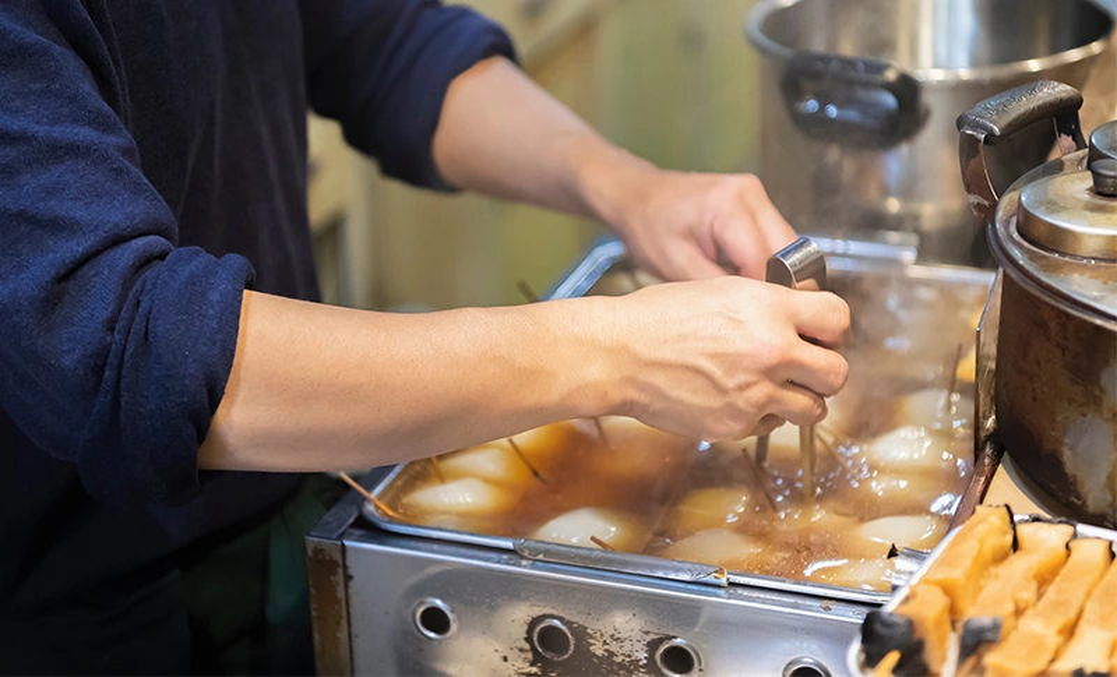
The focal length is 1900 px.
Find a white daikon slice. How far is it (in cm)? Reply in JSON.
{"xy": [595, 526], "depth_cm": 120.4}
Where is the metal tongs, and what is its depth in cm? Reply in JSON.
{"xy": [796, 277], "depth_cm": 118.3}
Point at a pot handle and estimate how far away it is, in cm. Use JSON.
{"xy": [852, 99], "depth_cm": 148.5}
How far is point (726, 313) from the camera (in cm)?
114.2
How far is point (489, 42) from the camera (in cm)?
150.6
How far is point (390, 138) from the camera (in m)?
1.527
